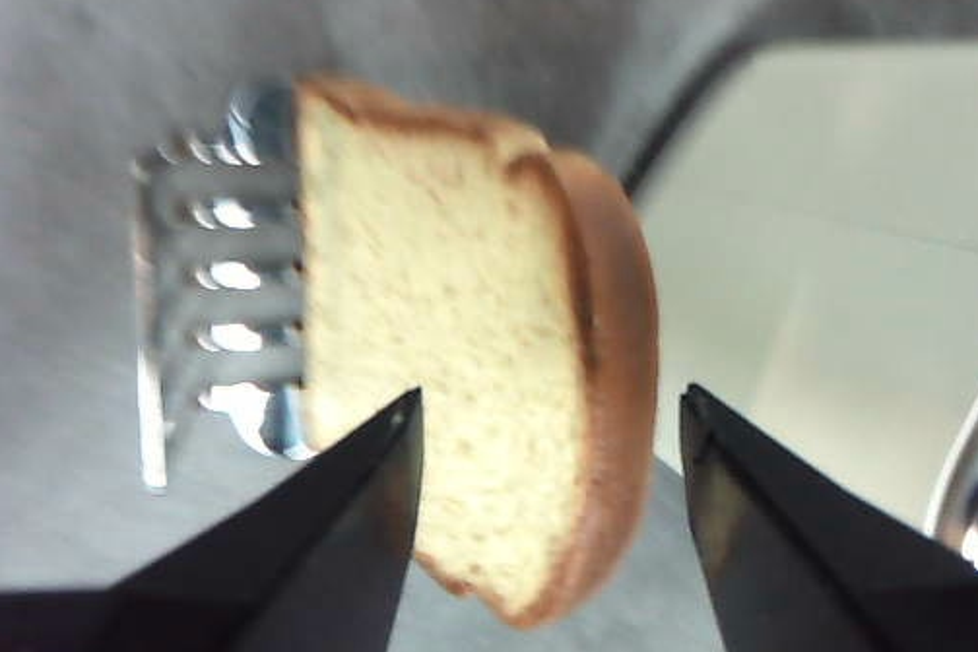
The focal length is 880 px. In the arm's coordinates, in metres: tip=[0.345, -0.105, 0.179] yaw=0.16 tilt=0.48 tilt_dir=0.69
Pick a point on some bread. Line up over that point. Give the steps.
Bread: at (476, 255)
Going straight down, the gripper lands at: (441, 336)
Error right in the picture ≈ 0.004 m
Error up in the picture ≈ 0.019 m
Picture right, in the arm's axes = (cos(yaw), sin(yaw)) = (cos(0.16), sin(0.16)) = (0.987, 0.159)
Picture up, in the arm's axes = (-sin(yaw), cos(yaw)) = (-0.159, 0.987)
Move = error right · picture right + error up · picture up = 0.004 · (0.987, 0.159) + 0.019 · (-0.159, 0.987) = (0.001, 0.019) m
New position = tip + move = (0.345, -0.105) + (0.001, 0.019) = (0.346, -0.086) m
Distance to move = √(0.001² + 0.019²) = 0.019 m
Lined up before the move (within 0.02 m)? 0.019 < 0.02, so yes
